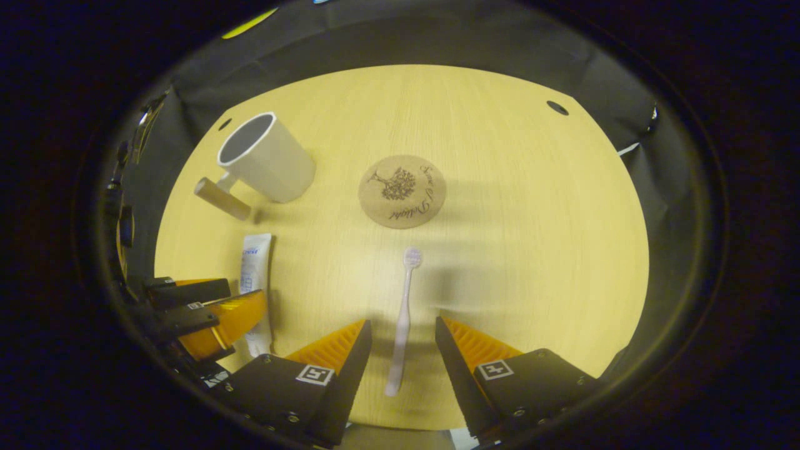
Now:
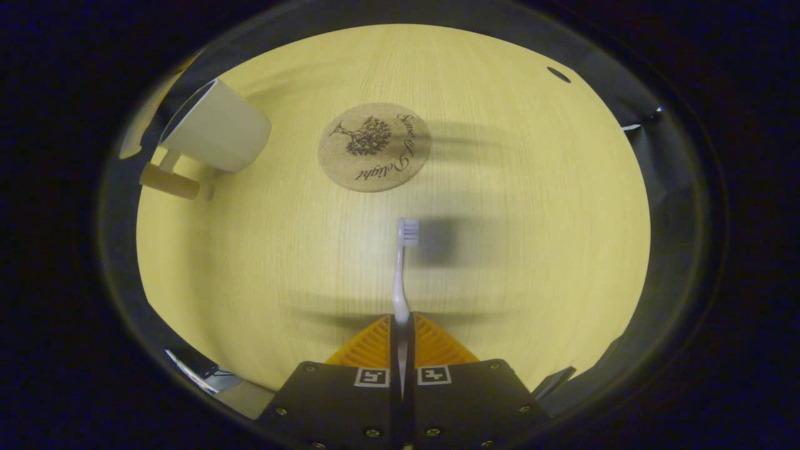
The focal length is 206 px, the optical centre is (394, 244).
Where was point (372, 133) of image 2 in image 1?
[401, 182]
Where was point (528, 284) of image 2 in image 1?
[525, 301]
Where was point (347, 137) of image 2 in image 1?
[382, 184]
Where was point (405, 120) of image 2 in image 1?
[426, 171]
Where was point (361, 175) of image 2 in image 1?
[393, 215]
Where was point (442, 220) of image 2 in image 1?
[454, 250]
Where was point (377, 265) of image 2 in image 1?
[403, 284]
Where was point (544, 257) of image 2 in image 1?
[539, 278]
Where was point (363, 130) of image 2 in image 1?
[394, 179]
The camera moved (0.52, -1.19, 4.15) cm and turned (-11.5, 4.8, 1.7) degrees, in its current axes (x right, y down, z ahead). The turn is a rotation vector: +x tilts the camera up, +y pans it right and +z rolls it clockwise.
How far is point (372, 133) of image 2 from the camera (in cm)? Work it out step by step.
Match in image 1: (401, 182)
Lens distortion: too large to triangulate
Depth by eye ≈ 13.2 cm
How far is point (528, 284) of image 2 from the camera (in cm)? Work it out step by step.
Match in image 1: (525, 301)
Lens distortion: too large to triangulate
Depth by eye ≈ 13.5 cm
